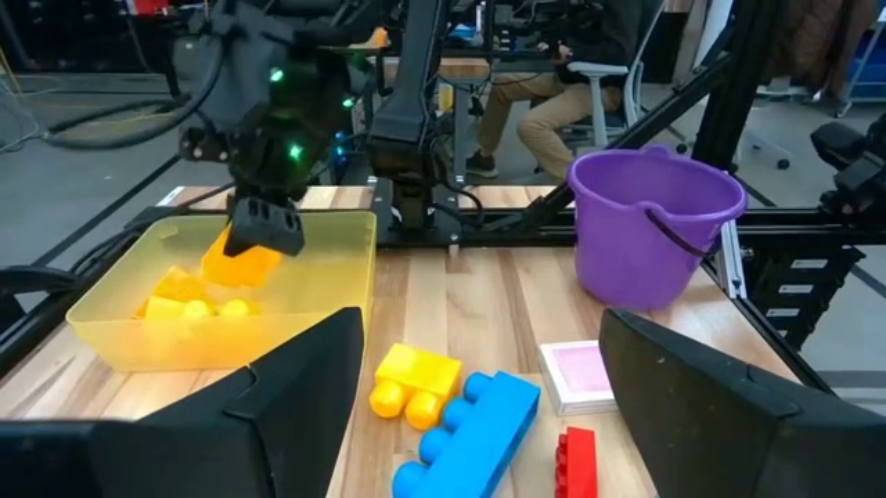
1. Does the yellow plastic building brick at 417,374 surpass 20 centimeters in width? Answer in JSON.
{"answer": false}
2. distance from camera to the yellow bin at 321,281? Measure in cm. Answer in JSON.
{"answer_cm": 52.2}
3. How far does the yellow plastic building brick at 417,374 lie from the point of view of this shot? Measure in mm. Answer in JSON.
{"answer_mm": 367}
